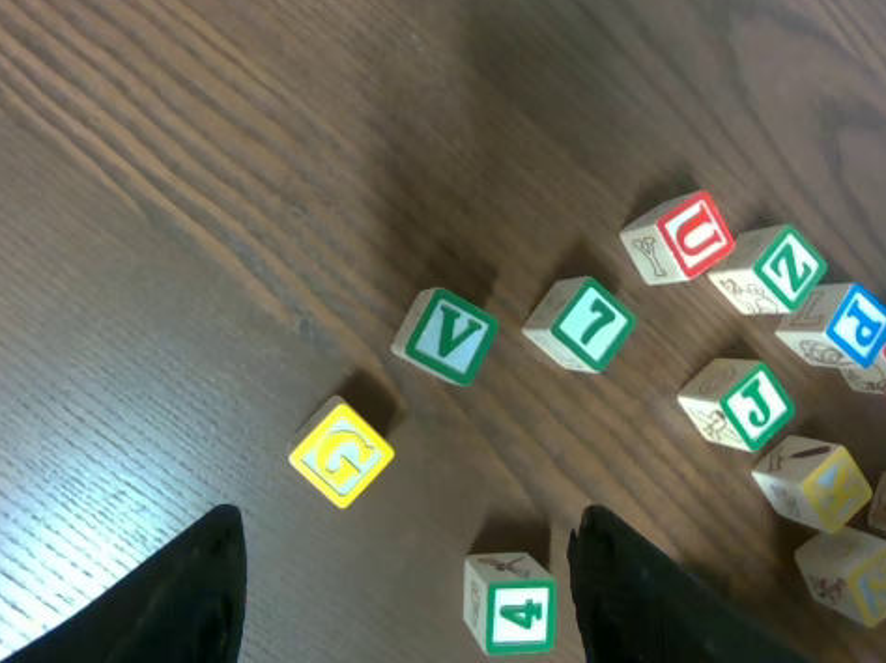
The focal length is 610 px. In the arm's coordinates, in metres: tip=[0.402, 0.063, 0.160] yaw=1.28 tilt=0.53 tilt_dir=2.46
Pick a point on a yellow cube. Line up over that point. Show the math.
Yellow cube: at (344, 454)
Where the gripper would land: (320, 426)
Offset right in the image ≈ 0.009 m
Offset up in the image ≈ -0.012 m
Image right, in the arm's axes = (cos(yaw), sin(yaw)) = (cos(1.28), sin(1.28)) = (0.287, 0.958)
Image up, in the arm's axes = (-sin(yaw), cos(yaw)) = (-0.958, 0.287)
Move = offset right × image right + offset up × image up = 0.009 × (0.287, 0.958) + (-0.012) × (-0.958, 0.287) = (0.014, 0.005) m
New position = tip + move = (0.402, 0.063) + (0.014, 0.005) = (0.416, 0.068) m
Length of the move = √(0.014² + 0.005²) = 0.015 m
Lined up before the move (within 0.02 m)? 0.015 < 0.02, so yes
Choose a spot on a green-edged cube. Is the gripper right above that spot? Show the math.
Green-edged cube: at (447, 333)
Where the gripper would land: (320, 426)
Offset right in the image ≈ 0.049 m
Offset up in the image ≈ 0.036 m
Image right, in the arm's axes = (cos(yaw), sin(yaw)) = (cos(1.28), sin(1.28)) = (0.287, 0.958)
Image up, in the arm's axes = (-sin(yaw), cos(yaw)) = (-0.958, 0.287)
Move = offset right × image right + offset up × image up = 0.049 × (0.287, 0.958) + 0.036 × (-0.958, 0.287) = (-0.020, 0.057) m
New position = tip + move = (0.402, 0.063) + (-0.020, 0.057) = (0.382, 0.120) m
Length of the move = √((-0.020)² + 0.057²) = 0.060 m
Lined up (within 0.02 m)? 0.060 ≥ 0.02, so no
